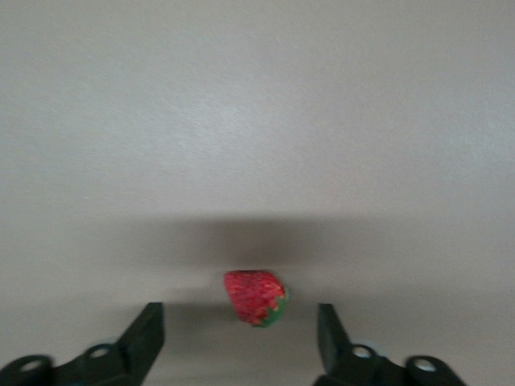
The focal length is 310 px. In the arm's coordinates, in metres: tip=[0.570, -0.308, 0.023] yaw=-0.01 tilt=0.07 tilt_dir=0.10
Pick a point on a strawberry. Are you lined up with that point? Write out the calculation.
Strawberry: pixel (258, 295)
Where the gripper would land: (240, 304)
Error right in the picture ~ 0.011 m
Error up in the picture ~ 0.005 m
Picture right, in the arm's axes = (cos(yaw), sin(yaw)) = (cos(-0.01), sin(-0.01)) = (1.000, -0.010)
Picture up, in the arm's axes = (-sin(yaw), cos(yaw)) = (0.010, 1.000)
Move = error right * picture right + error up * picture up = 0.011 * (1.000, -0.010) + 0.005 * (0.010, 1.000) = (0.011, 0.005) m
New position = tip + move = (0.570, -0.308) + (0.011, 0.005) = (0.581, -0.303) m
Distance to move = sqrt(0.011**2 + 0.005**2) = 0.012 m
Lined up (within 0.02 m)? 0.012 < 0.02, so yes
